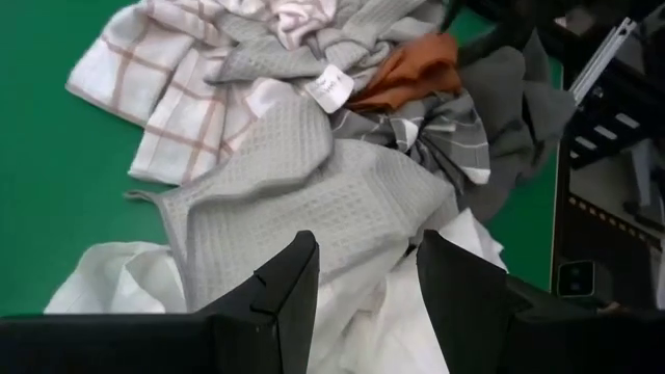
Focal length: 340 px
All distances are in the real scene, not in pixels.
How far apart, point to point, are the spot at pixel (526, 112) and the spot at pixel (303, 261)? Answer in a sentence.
They're about 42.1cm apart.
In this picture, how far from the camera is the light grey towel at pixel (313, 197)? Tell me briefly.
Estimated at 26.7cm.
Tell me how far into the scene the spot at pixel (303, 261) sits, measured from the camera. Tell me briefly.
Somewhere near 8.1cm.
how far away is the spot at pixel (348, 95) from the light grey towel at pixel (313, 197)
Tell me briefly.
Roughly 11.2cm.
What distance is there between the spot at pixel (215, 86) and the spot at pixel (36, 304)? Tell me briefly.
approx 24.0cm
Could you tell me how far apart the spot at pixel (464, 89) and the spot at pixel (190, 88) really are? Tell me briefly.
30.0cm or so.
